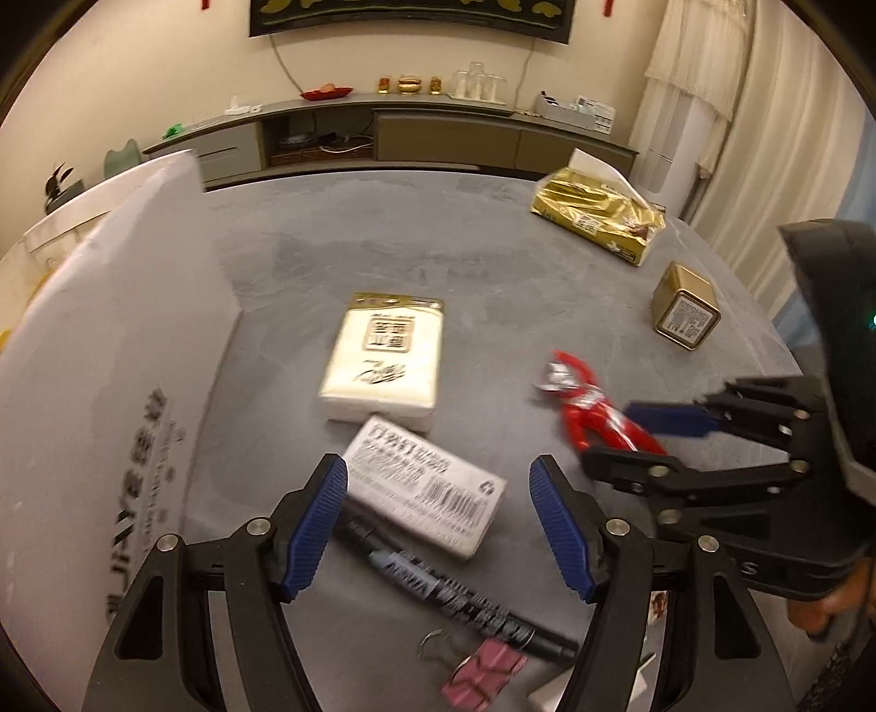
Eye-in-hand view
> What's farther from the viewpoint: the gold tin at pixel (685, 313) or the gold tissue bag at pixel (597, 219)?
gold tissue bag
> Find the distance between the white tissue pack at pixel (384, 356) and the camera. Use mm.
159
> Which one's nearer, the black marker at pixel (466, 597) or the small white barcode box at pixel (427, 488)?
black marker
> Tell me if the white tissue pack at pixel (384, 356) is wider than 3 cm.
Yes
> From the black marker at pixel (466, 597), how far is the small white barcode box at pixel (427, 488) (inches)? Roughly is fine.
2
